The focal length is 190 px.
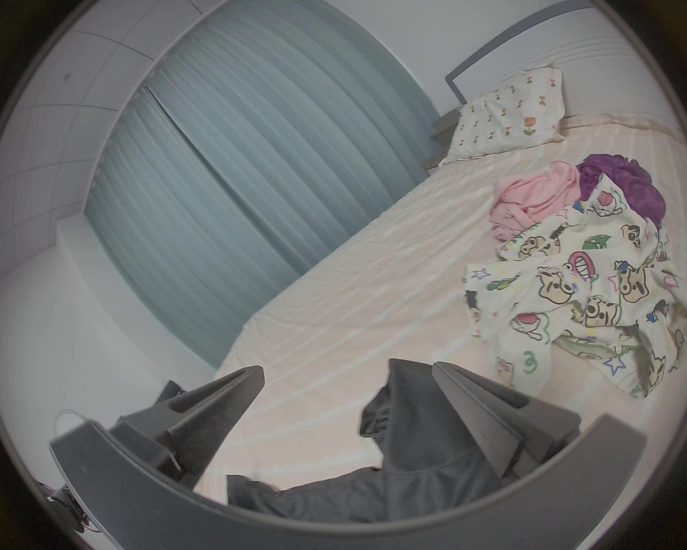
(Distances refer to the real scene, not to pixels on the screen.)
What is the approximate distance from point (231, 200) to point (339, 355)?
136.5 centimetres

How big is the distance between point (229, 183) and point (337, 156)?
2.638 ft

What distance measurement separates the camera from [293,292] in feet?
3.20

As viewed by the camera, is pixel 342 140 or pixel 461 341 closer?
pixel 461 341

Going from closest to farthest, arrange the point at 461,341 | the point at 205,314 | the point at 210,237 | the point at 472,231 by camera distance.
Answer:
the point at 461,341 < the point at 472,231 < the point at 210,237 < the point at 205,314

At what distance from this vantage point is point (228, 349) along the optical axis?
1.77 m

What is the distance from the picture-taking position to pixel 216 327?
1646 millimetres

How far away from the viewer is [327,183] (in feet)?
3.93

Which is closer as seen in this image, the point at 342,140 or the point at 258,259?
the point at 342,140

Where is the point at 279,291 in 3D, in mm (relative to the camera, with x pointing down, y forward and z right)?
(133, 1485, -526)

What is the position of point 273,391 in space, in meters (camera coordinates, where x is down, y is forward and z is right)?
(0.286, 0.396, -0.170)

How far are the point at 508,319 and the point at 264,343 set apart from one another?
0.76m

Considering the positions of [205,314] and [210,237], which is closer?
[210,237]

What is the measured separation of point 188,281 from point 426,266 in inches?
76.43

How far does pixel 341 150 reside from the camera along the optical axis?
1.11 metres

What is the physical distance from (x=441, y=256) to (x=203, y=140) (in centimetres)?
170.0

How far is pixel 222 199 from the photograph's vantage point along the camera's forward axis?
3.883ft

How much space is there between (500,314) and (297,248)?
1330 millimetres

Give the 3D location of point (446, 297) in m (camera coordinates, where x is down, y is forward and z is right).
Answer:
(0.037, 0.287, 0.175)

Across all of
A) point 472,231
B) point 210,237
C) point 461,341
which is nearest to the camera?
point 461,341

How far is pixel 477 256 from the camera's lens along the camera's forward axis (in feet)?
0.98

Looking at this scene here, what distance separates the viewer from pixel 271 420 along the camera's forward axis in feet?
1.04

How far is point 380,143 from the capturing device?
110.8 centimetres
